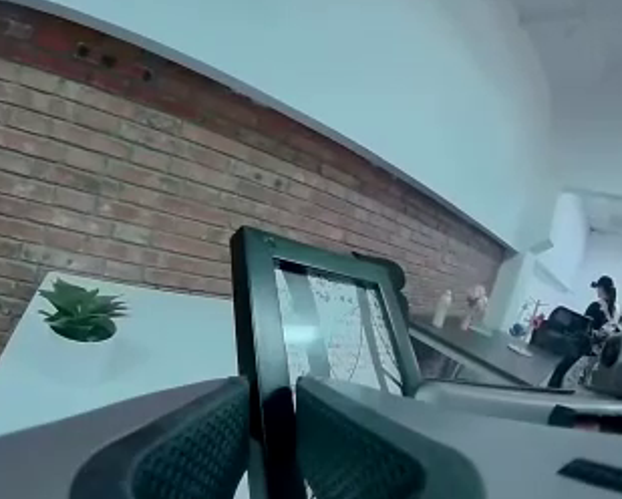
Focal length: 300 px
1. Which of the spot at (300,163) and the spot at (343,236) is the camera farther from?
The spot at (343,236).
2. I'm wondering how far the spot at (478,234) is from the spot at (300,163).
166 centimeters.
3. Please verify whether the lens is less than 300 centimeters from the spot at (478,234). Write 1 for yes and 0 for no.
1
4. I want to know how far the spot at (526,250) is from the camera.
254 centimeters.
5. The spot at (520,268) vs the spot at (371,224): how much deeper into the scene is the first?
110 centimeters.
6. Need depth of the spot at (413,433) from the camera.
7 centimeters.
